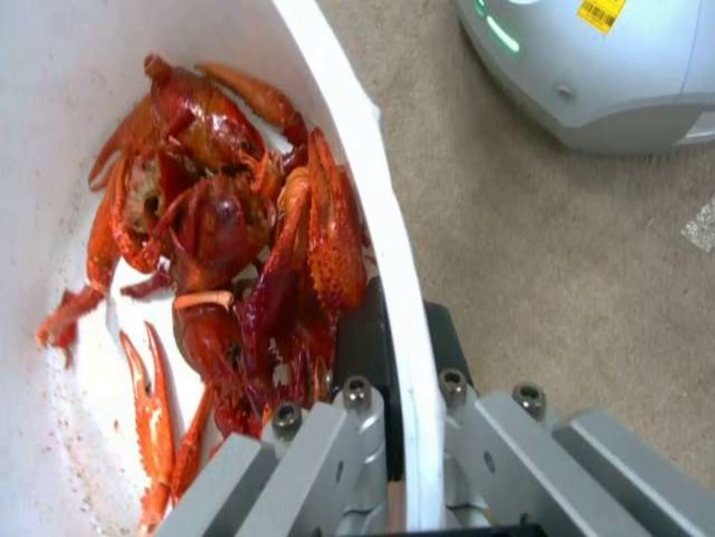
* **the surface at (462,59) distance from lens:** 68.5 cm.
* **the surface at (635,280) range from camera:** 58.4 cm.
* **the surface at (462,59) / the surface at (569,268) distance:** 34.4 cm.
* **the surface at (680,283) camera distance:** 56.4 cm.
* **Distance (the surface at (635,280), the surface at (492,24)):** 38.3 cm.
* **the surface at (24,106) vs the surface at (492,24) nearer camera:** The surface at (24,106).
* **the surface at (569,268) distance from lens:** 61.7 cm.
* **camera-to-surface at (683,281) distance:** 56.3 cm.
